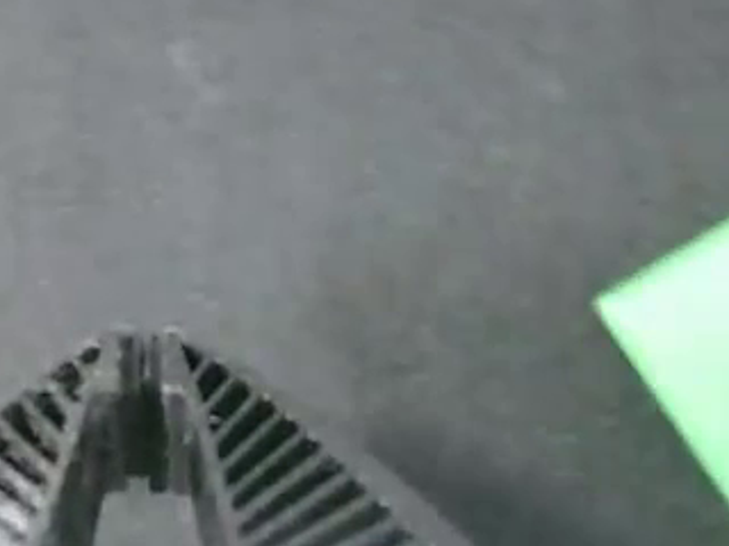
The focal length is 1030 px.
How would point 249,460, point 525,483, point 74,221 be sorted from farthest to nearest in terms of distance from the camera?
point 74,221, point 525,483, point 249,460

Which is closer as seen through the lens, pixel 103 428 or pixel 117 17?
pixel 103 428

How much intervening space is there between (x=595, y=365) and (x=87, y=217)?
0.085 meters

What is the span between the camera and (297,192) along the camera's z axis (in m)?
0.154

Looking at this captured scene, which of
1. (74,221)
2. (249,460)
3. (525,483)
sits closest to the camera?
(249,460)

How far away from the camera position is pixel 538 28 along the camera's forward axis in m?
0.144

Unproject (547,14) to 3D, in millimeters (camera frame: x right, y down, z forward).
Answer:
(24, -35, 144)

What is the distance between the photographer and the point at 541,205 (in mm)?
140

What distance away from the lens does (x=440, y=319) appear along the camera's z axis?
0.467 feet

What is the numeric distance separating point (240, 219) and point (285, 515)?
0.069 meters

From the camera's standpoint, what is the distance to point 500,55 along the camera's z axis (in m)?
0.145

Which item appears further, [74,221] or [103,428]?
[74,221]

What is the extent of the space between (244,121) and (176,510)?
0.060 metres

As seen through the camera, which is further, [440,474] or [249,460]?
[440,474]

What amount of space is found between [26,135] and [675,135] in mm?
108

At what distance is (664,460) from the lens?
13.1 cm

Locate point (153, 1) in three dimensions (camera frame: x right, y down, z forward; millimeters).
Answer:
(-36, -47, 173)

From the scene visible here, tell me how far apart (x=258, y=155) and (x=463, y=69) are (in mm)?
33

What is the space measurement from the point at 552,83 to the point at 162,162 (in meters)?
0.062

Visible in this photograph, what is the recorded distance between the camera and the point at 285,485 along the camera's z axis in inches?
3.94

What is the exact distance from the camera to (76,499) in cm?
10.4

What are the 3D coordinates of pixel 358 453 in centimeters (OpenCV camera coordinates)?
(-0.1, 1.8, 10.4)

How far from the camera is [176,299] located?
0.524 ft
